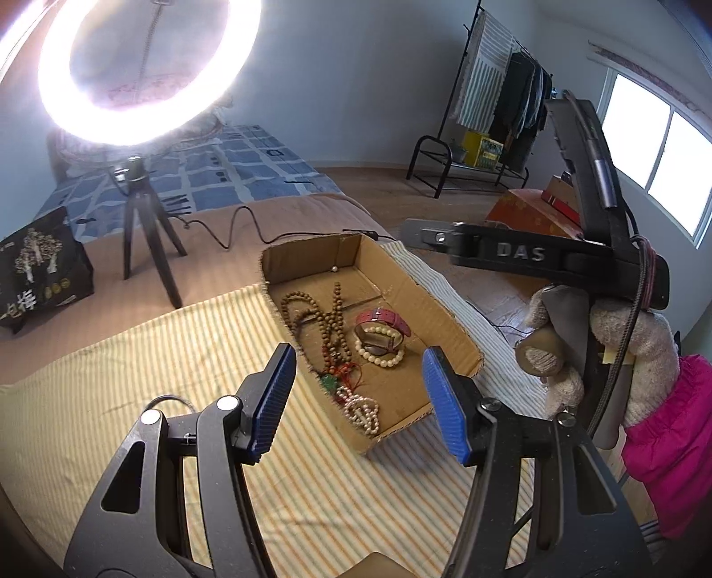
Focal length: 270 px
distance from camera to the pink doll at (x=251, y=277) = No pink doll visible.
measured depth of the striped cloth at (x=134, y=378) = 214 millimetres.
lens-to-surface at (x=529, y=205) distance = 1300 millimetres.
